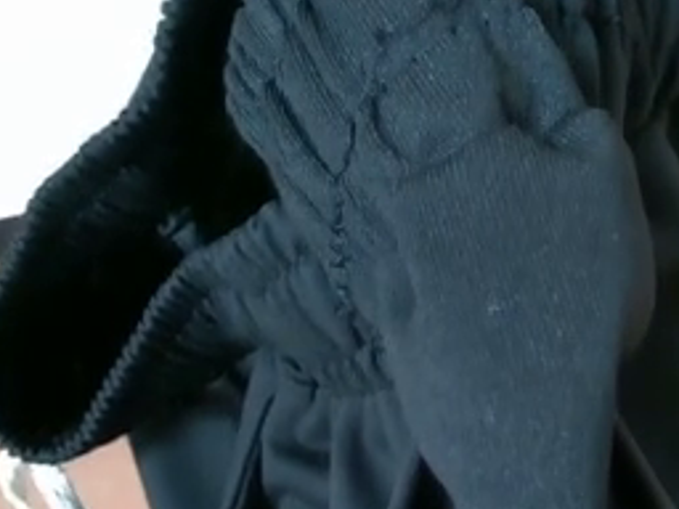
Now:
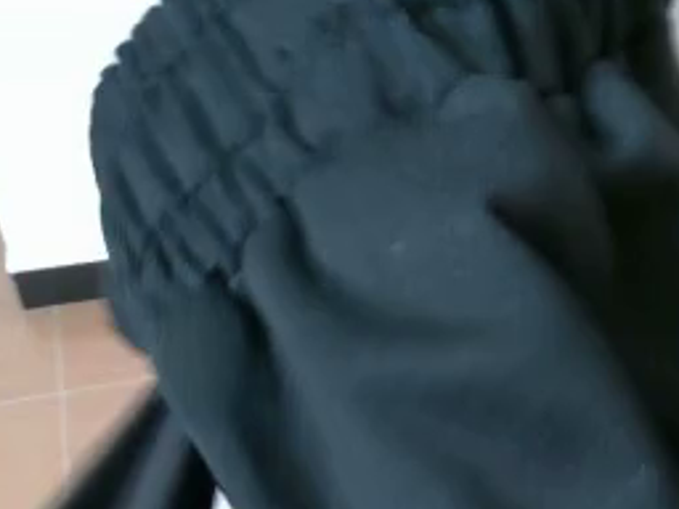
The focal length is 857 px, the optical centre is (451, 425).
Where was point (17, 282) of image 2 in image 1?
out of view
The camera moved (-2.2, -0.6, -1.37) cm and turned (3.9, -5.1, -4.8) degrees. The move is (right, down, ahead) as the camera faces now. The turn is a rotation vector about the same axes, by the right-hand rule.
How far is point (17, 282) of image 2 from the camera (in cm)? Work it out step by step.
Same point in image 1: out of view, so can't triangulate
Depth by eye ≈ 161.2 cm
